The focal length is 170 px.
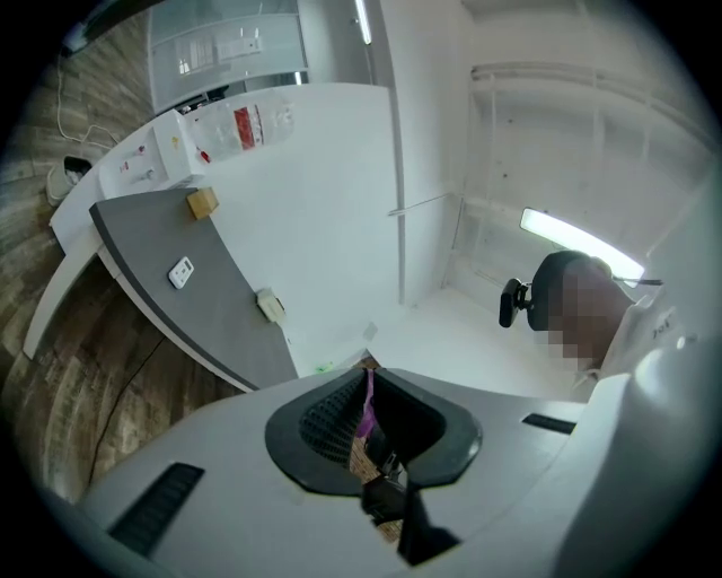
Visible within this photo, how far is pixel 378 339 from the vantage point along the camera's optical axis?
2.083 meters

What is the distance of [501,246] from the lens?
1.737m

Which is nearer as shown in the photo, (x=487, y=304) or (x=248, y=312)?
(x=248, y=312)

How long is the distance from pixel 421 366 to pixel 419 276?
42.78 inches

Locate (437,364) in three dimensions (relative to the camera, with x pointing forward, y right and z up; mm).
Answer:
(1810, 868, -901)

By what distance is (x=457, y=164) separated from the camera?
148.3 cm

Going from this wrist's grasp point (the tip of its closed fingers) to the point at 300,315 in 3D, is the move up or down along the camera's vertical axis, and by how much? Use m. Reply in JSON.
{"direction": "down", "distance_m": 0.189}

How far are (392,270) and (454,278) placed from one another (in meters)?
1.360

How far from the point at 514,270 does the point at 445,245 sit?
951 mm

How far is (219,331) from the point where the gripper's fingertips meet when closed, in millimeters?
570

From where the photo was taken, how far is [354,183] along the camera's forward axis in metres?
1.091

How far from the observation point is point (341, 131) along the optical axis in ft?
2.773

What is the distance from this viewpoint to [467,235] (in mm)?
2030

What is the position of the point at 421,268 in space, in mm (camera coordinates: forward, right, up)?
(2010, 710, 237)

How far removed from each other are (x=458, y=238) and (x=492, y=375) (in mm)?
1787

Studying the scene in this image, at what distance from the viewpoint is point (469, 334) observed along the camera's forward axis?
6.574 feet

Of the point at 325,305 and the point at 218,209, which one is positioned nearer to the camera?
the point at 218,209

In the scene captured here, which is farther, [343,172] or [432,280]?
[432,280]

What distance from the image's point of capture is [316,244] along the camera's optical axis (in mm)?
1179

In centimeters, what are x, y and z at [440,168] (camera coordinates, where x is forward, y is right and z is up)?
(139.4, 76.1, 117.2)

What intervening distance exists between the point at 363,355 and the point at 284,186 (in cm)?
194.3

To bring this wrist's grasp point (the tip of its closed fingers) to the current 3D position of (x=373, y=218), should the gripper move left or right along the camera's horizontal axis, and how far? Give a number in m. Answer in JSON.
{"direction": "right", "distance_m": 0.080}

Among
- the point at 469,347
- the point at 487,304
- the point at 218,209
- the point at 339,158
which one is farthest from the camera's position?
the point at 487,304

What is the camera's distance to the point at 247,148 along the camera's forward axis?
0.553 meters

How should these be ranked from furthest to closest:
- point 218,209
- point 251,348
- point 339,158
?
1. point 339,158
2. point 218,209
3. point 251,348

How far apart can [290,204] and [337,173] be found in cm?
37.4

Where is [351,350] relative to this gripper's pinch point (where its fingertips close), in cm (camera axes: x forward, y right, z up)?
(188.4, -15.1, -71.4)
